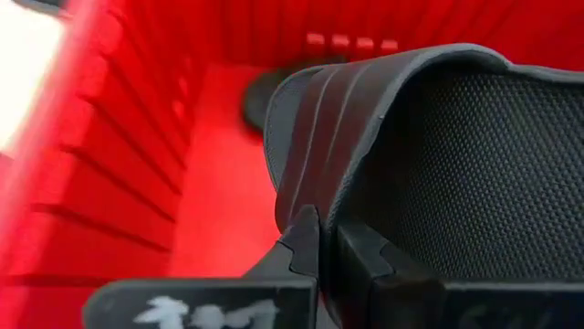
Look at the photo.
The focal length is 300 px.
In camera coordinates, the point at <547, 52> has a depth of 32.0 cm.
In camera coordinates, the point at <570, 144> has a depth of 9.5 cm.
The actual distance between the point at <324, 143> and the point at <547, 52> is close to 35.2 cm.
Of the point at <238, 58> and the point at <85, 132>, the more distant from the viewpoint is the point at <238, 58>.
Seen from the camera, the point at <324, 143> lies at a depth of 11.8 cm.
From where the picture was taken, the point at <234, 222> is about 33.2 cm away.
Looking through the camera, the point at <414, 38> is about 36.3 cm away.
